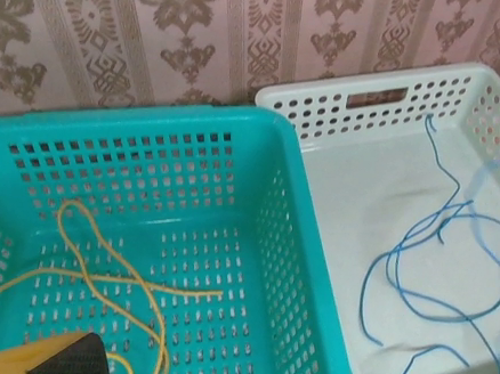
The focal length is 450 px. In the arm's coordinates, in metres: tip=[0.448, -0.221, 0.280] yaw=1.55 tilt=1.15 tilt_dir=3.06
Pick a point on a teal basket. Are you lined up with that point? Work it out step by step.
Teal basket: at (280, 141)
Going straight down, the gripper lands: below the image
Offset right in the image ≈ -0.005 m
Offset up in the image ≈ 0.214 m
Image right, in the arm's axes = (cos(yaw), sin(yaw)) = (cos(1.55), sin(1.55)) = (0.021, 1.000)
Image up, in the arm's axes = (-sin(yaw), cos(yaw)) = (-1.000, 0.021)
Move = offset right × image right + offset up × image up = -0.005 × (0.021, 1.000) + 0.214 × (-1.000, 0.021) = (-0.214, -0.001) m
New position = tip + move = (0.448, -0.221) + (-0.214, -0.001) = (0.234, -0.222) m
Distance to move = √((-0.214)² + (-0.001)²) = 0.214 m
Lined up (within 0.02 m)? 0.214 ≥ 0.02, so no
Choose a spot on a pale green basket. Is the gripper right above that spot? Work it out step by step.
Pale green basket: at (395, 96)
Going straight down, the gripper lands: below the image
Offset right in the image ≈ 0.112 m
Offset up in the image ≈ 0.335 m
Image right, in the arm's axes = (cos(yaw), sin(yaw)) = (cos(1.55), sin(1.55)) = (0.021, 1.000)
Image up, in the arm's axes = (-sin(yaw), cos(yaw)) = (-1.000, 0.021)
Move = offset right × image right + offset up × image up = 0.112 × (0.021, 1.000) + 0.335 × (-1.000, 0.021) = (-0.333, 0.119) m
New position = tip + move = (0.448, -0.221) + (-0.333, 0.119) = (0.115, -0.102) m
Distance to move = √((-0.333)² + 0.119²) = 0.354 m
Lined up (within 0.02 m)? 0.354 ≥ 0.02, so no
